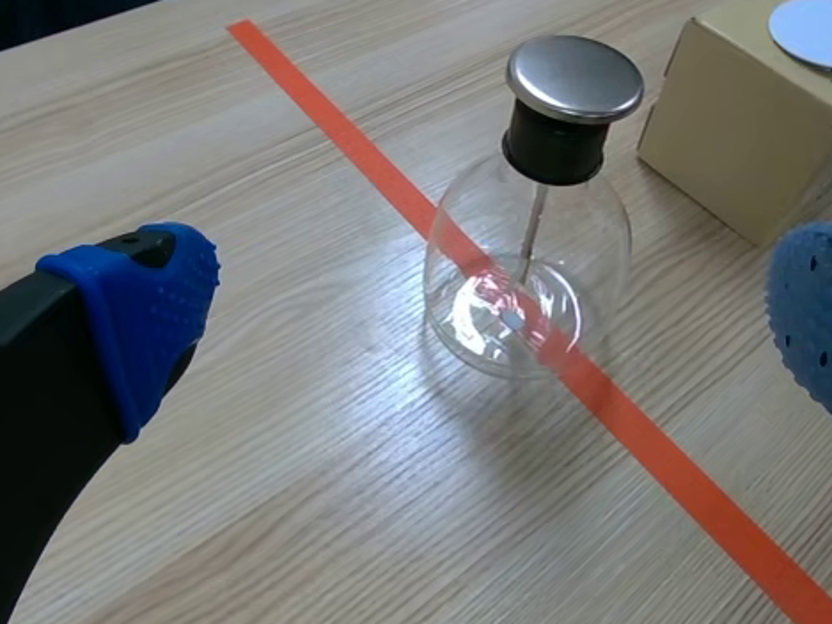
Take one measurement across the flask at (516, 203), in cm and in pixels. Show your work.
True span ≈ 8.0 cm
Endpoints: (444, 194), (627, 217)
Apparent span = √((627 - 444)² + (217 - 194)²) = 184 px
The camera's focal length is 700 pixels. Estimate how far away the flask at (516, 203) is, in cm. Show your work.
Depth = focal length × true span / apparent span = 700 × 8.0 / 184 = 30.4 cm
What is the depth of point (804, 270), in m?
0.100
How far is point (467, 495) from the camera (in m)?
0.303
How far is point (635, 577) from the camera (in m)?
0.284
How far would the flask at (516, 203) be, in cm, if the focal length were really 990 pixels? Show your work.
Depth = focal length × true span / apparent span = 990 × 8.0 / 184 = 43.0 cm
